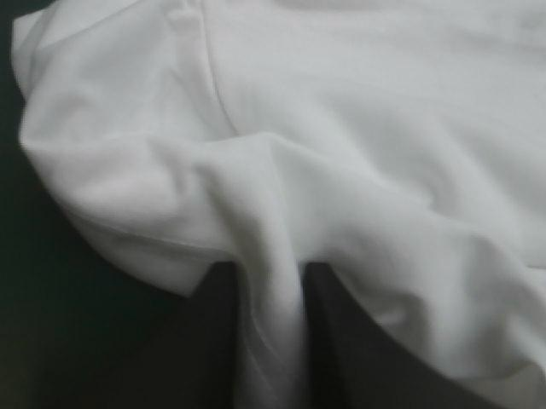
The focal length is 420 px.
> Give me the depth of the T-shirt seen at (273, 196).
0.120 meters
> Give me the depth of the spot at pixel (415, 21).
0.153 meters
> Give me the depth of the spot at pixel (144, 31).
0.136 meters
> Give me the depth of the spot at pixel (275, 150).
0.129 meters
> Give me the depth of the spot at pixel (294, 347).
0.107 meters
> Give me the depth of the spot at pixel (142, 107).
0.130 meters
